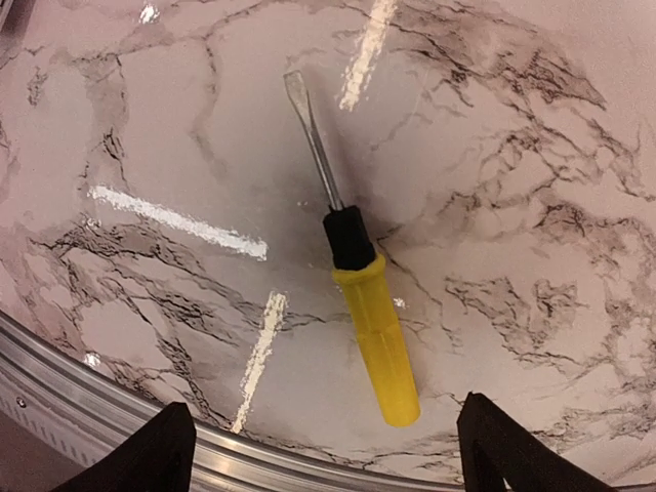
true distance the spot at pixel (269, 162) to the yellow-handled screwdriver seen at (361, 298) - 5.8 centimetres.
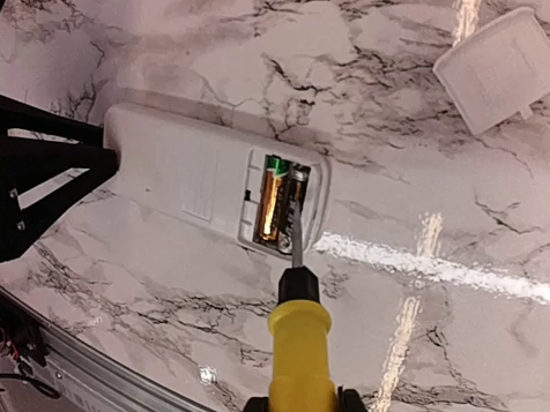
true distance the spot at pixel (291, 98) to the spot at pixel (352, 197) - 5.4 centimetres.
